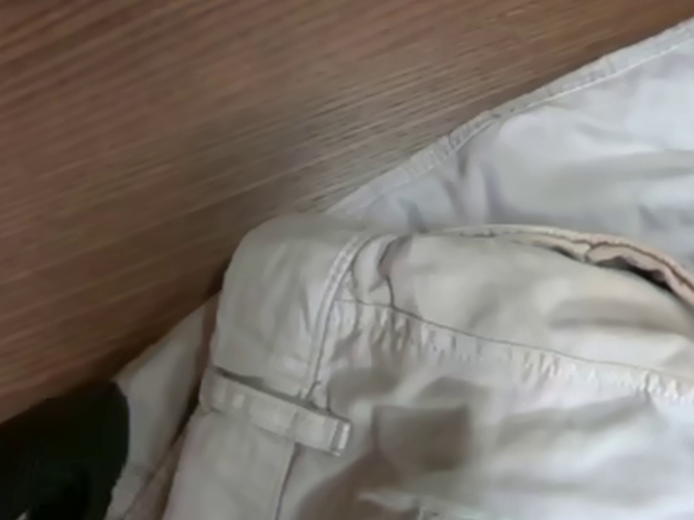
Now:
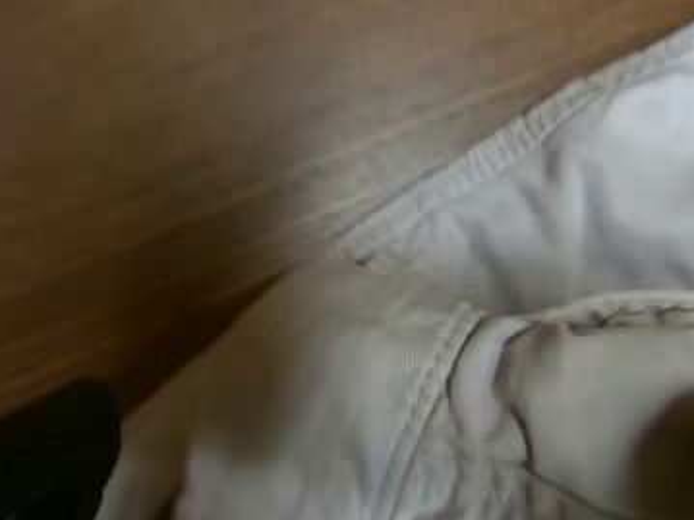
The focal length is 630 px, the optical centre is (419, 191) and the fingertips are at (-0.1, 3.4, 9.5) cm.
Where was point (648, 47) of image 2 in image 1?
[535, 89]
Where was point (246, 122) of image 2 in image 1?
[264, 136]
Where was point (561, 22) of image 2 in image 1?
[478, 72]
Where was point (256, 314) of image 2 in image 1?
[253, 234]
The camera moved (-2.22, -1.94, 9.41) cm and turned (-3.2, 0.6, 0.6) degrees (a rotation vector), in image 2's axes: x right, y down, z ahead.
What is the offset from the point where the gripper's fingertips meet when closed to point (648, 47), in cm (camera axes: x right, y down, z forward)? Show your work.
In image 1: (535, 89)
Lens distortion: small
With the camera's turn undone = (535, 89) rotated by (3.2, -0.6, -0.6) degrees = (528, 52)
Parallax in x = 528 - 648 = -120 px
Pixels from centre = 528 - 419 = 109 px
Depth = (focal length · move right - pixels from centre · move ahead) / parallax = (630 · (-2.22) - 109 · 9.41) / (-120) = (-1398.6 - 1025.69) / (-120) = -2424.29 / (-120) = 20.2 cm
Right of the camera = (x - centre x) · depth / focal length = (648 - 419) · 20.2 / 630 = 7.3 cm
Down from the camera = (y - centre y) · depth / focal length = (47 - 191) · 20.2 / 630 = -4.6 cm
Offset = (right, down, depth) - fingertips = (7.3, -4.6, 20.2) - (-0.1, 3.4, 9.5) = (7.4, -8.0, 10.7) cm
Is that point where the fingertips would close? no
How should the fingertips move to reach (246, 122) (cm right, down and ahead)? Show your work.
In image 1: (264, 136)
Lens distortion: small
With the camera's turn undone = (264, 136) rotated by (3.2, -0.6, -0.6) degrees = (255, 102)
Parallax in y = 102 - 122 = -20 px
Pixels from centre = 102 - 191 = -89 px
Depth = (focal length · move down - pixels from centre · move ahead) / parallax = (630 · (-1.94) - (-89) · 9.41) / (-20) = (-1222.2 - (-837.49)) / (-20) = -384.71 / (-20) = 19.2 cm
Right of the camera = (x - centre x) · depth / focal length = (246 - 419) · 19.2 / 630 = -5.3 cm
Down from the camera = (y - centre y) · depth / focal length = (122 - 191) · 19.2 / 630 = -2.1 cm
Offset = (right, down, depth) - fingertips = (-5.3, -2.1, 19.2) - (-0.1, 3.4, 9.5) = (-5.2, -5.5, 9.7) cm
Is that point where the fingertips would close? no
